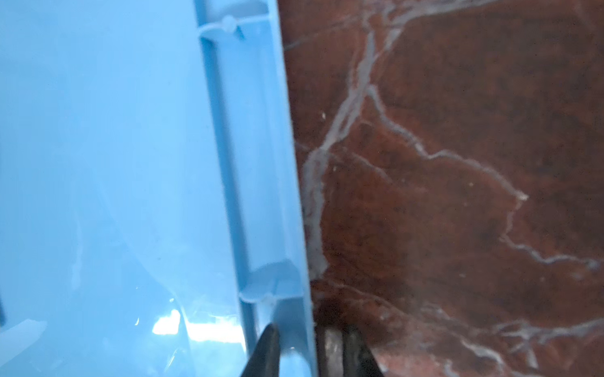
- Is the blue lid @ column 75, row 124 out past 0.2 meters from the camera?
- Nope
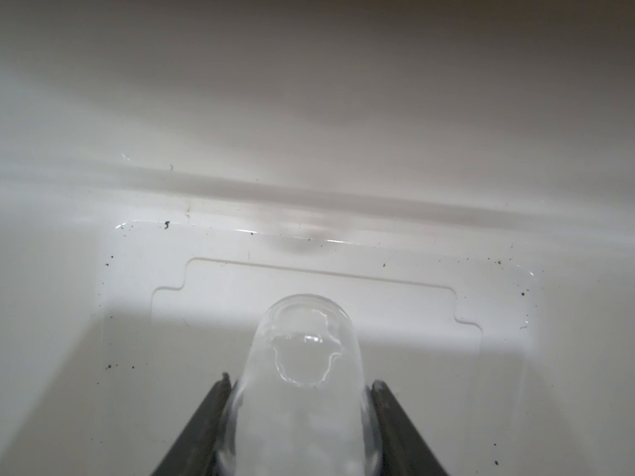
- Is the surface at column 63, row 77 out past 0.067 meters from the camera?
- Yep
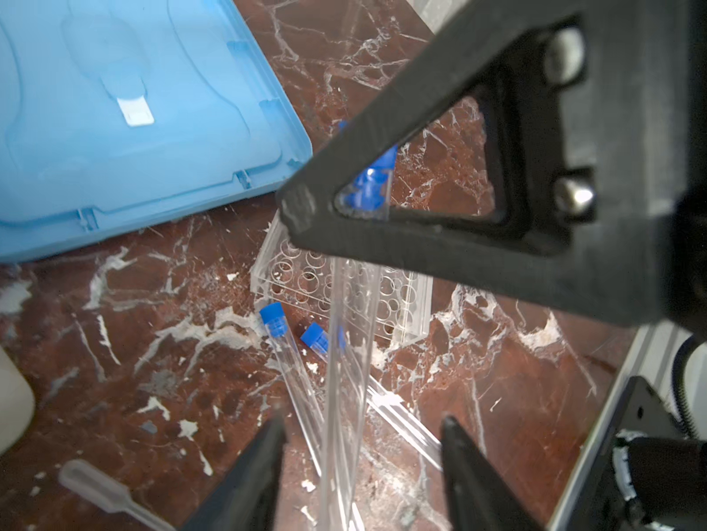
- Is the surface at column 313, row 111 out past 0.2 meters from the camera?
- Yep
